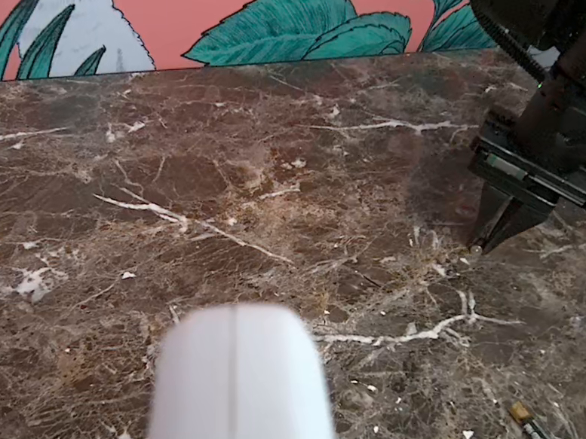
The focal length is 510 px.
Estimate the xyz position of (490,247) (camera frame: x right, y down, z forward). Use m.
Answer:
(0.166, 0.025, 0.437)

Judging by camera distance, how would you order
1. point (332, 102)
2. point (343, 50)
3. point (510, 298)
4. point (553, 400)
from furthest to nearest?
point (343, 50)
point (332, 102)
point (510, 298)
point (553, 400)

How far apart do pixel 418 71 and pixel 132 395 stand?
0.56m

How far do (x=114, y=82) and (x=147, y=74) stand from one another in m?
0.04

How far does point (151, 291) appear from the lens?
1.189 ft

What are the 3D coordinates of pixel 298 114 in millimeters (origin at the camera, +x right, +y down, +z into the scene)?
(4, -102, 569)

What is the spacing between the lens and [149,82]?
1.801 ft

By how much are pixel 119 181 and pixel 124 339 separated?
15.3 cm

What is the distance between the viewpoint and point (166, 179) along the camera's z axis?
0.45 m

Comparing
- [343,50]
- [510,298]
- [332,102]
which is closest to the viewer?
[510,298]

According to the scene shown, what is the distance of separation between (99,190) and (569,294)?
0.42m

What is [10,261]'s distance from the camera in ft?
1.16

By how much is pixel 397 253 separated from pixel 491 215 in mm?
81

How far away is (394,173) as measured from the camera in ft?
1.75

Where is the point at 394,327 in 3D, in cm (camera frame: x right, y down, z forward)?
(7.8, 8.0, 39.0)

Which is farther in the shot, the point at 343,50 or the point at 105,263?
the point at 343,50

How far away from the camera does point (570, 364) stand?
1.315 ft

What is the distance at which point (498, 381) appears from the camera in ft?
1.23

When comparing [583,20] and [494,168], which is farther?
[494,168]

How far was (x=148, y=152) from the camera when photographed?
0.47 metres

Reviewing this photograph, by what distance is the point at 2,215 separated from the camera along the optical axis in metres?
0.38

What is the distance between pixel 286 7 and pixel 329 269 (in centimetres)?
36.1
